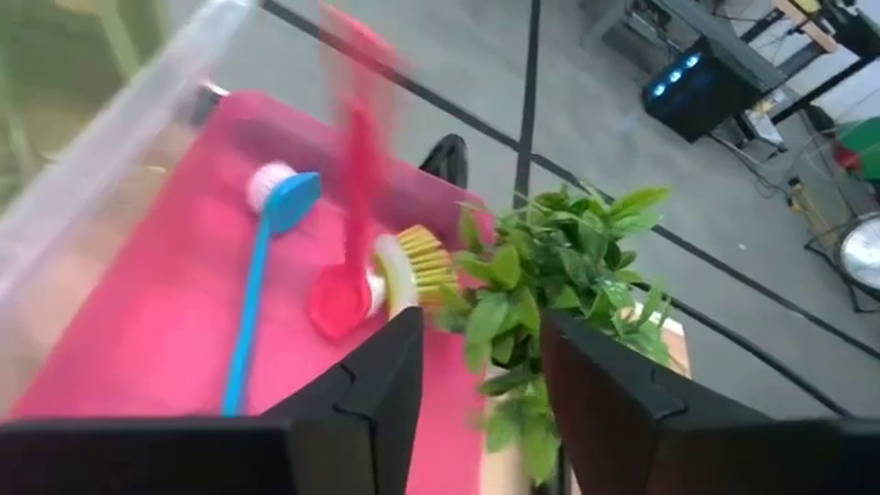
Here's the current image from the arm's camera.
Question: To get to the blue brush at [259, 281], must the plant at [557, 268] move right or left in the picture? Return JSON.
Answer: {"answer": "left"}

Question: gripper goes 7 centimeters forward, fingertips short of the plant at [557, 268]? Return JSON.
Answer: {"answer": true}

